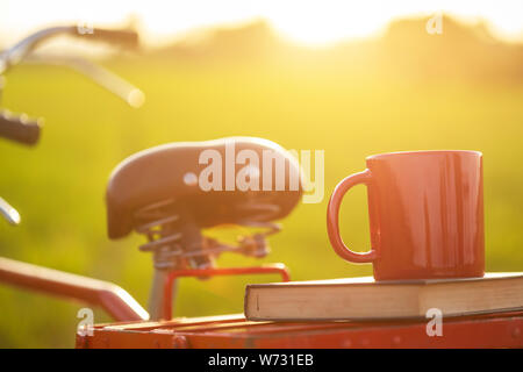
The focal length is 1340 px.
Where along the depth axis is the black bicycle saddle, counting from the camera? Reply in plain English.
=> I'd estimate 1.36 metres.
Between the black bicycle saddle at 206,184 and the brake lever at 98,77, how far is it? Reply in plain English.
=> I get 0.41 metres.
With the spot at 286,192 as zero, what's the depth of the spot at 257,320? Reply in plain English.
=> That's about -0.24 metres.
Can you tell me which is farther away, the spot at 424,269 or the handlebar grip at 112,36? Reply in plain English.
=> I'd go with the handlebar grip at 112,36.
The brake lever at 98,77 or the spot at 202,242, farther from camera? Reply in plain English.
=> The brake lever at 98,77 is the more distant one.
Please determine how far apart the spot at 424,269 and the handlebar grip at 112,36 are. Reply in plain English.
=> Around 0.68 metres, point to point.
